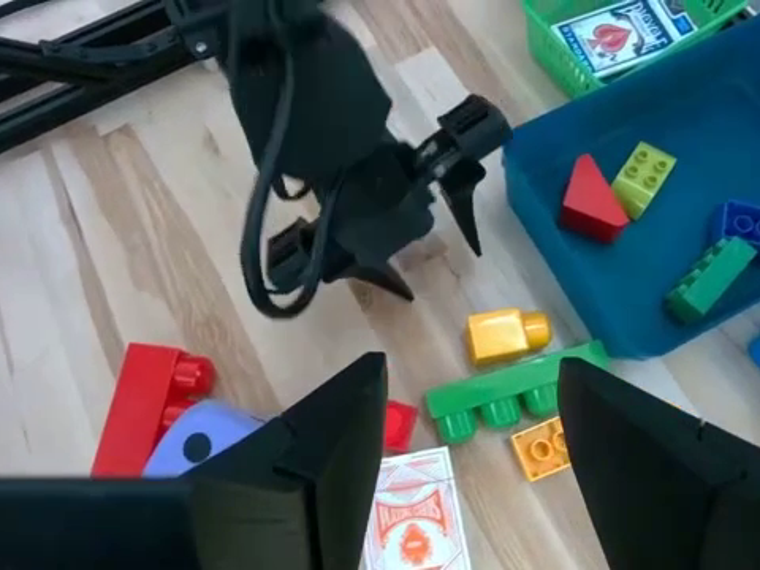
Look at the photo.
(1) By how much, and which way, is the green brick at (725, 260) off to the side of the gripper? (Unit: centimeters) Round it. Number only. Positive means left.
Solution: -20
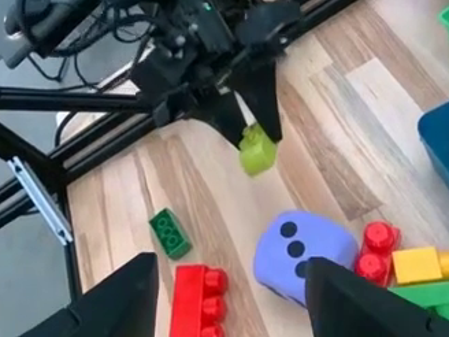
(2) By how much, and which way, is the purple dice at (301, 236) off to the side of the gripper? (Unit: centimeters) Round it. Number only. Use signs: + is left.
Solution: -10
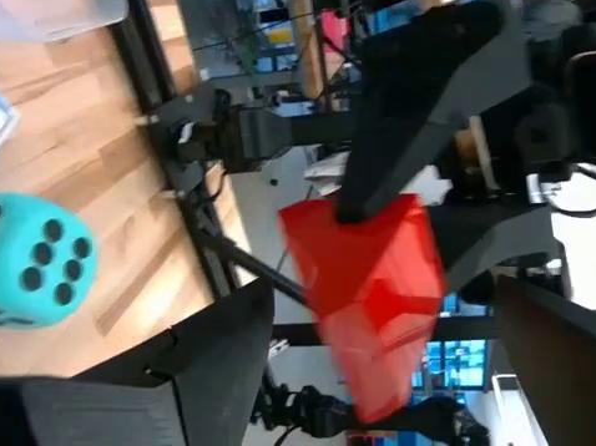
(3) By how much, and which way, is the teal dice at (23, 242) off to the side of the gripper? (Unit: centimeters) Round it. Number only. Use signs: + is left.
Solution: 23
